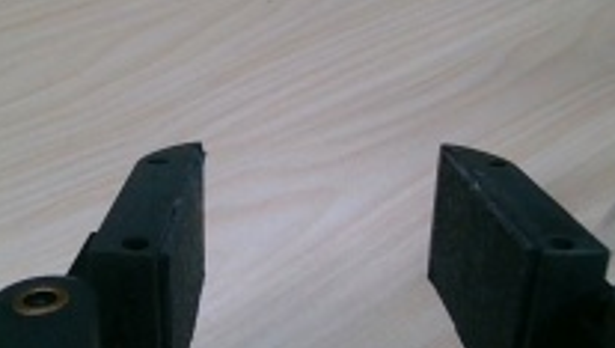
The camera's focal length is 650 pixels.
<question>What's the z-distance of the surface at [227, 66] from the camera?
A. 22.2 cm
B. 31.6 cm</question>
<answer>B.</answer>
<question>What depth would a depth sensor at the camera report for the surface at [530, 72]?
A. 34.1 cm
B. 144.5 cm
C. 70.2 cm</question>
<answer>A.</answer>
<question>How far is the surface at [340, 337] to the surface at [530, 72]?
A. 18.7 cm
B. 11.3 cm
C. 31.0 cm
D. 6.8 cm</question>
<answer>A.</answer>
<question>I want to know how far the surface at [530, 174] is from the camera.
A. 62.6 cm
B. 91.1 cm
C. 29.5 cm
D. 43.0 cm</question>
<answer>C.</answer>
